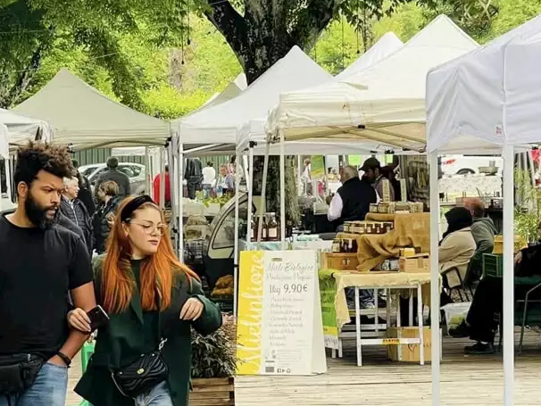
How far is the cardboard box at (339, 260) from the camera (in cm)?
1347.7
